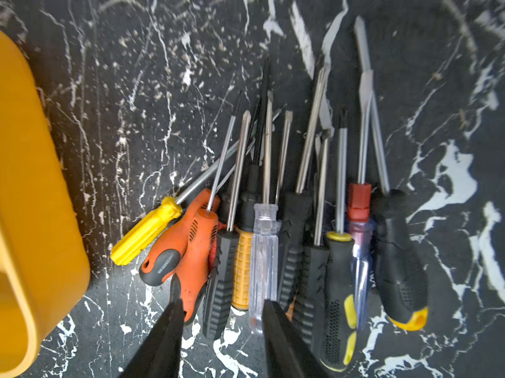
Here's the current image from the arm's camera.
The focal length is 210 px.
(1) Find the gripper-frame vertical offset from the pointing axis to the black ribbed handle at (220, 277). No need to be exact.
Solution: down: 2 centimeters
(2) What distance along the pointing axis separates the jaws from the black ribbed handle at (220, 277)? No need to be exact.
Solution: roughly 4 centimeters
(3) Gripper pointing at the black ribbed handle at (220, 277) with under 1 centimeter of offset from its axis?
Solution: nope
